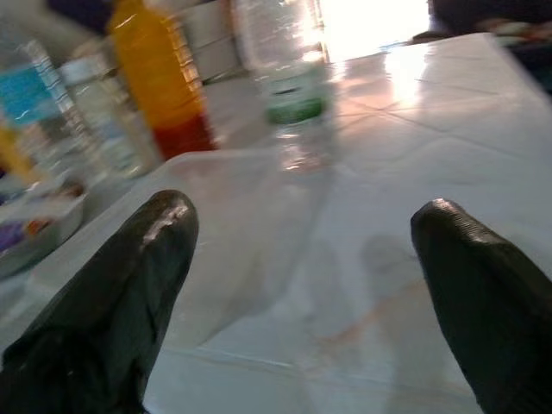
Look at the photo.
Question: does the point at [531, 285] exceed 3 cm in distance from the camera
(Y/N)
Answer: Y

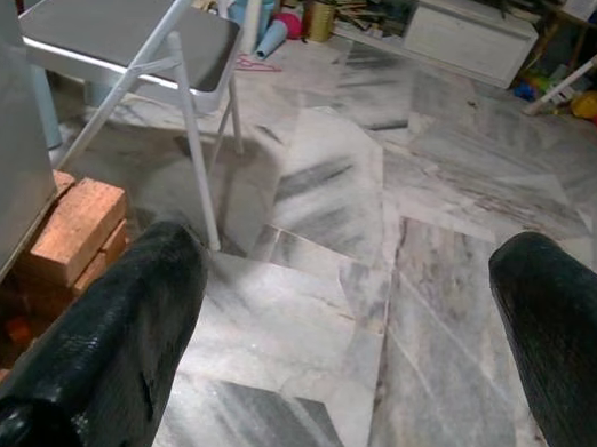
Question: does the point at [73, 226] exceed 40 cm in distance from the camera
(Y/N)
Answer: Y

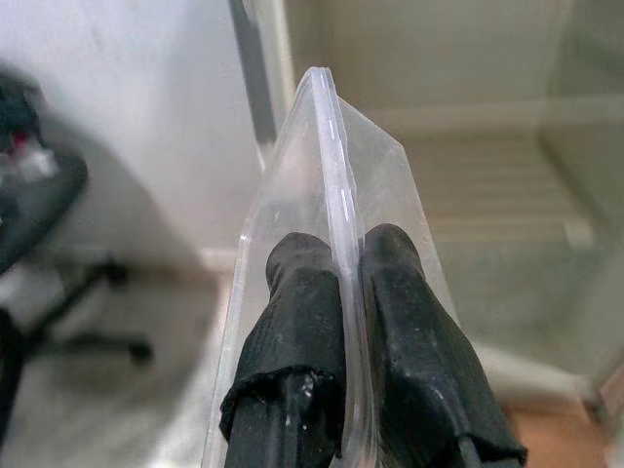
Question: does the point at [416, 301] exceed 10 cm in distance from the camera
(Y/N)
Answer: N

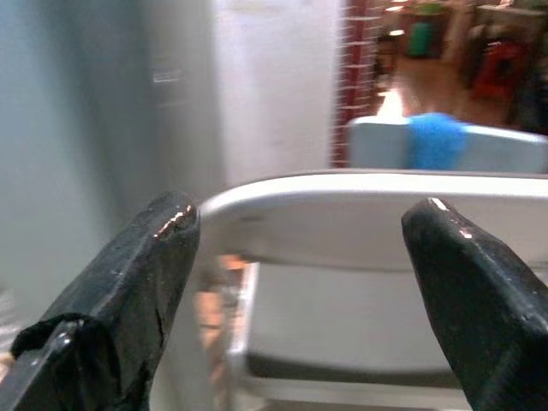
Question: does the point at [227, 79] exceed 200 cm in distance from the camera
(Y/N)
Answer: N

